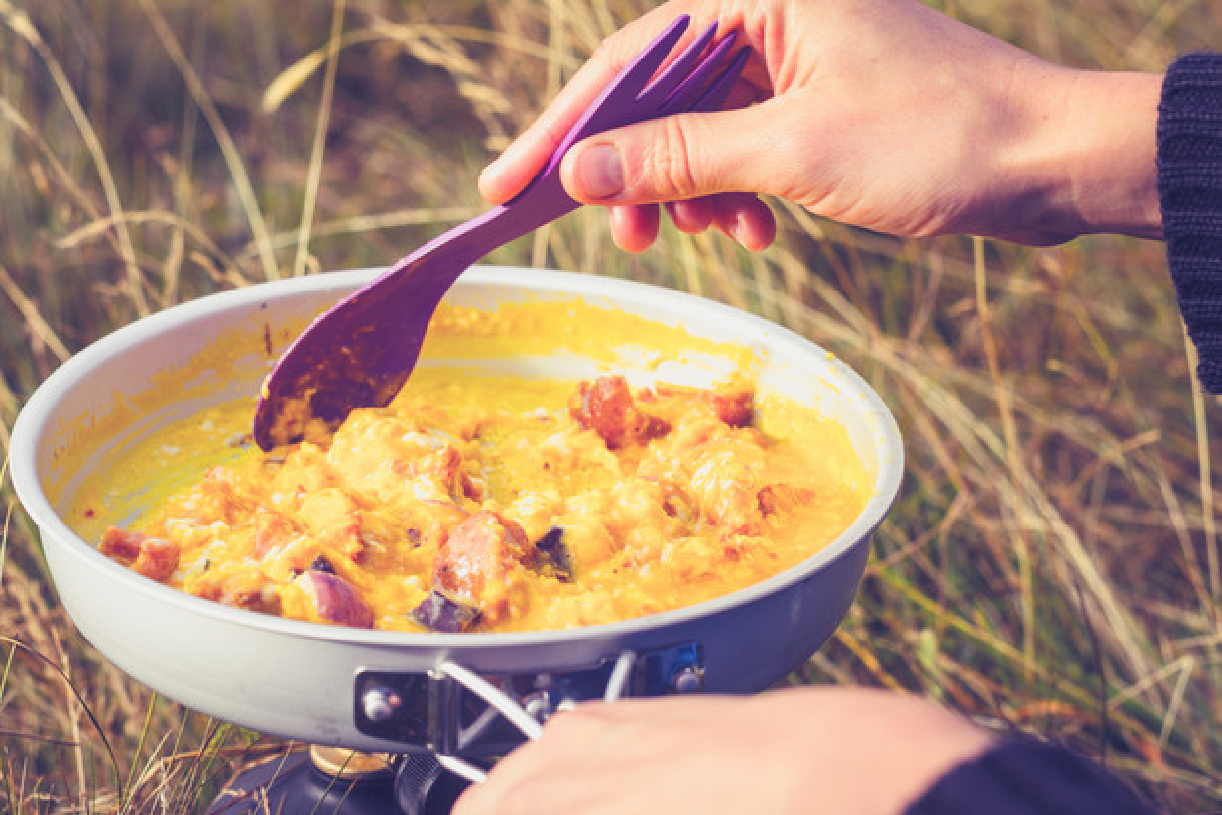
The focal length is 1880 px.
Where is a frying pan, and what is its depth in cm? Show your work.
Position in the image: (415, 663)
Opposite edges: (34, 520), (867, 552)
Span in the image = √((867 - 34)² + (552 - 520)²) = 834 px
Real span ≈ 16.3 cm
Distance from the camera = focal length × real span / span in the image = 1880 × 16.3 / 834 = 36.7 cm
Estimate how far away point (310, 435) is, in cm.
46.7
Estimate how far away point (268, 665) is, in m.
0.354
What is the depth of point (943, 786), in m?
0.298
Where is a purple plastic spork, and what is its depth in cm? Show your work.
Position in the image: (427, 274)
Opposite edges: (256, 437), (733, 36)
Span in the image = √((733 - 256)² + (437 - 36)²) = 623 px
Real span ≈ 15.2 cm
Distance from the camera = focal length × real span / span in the image = 1880 × 15.2 / 623 = 45.9 cm
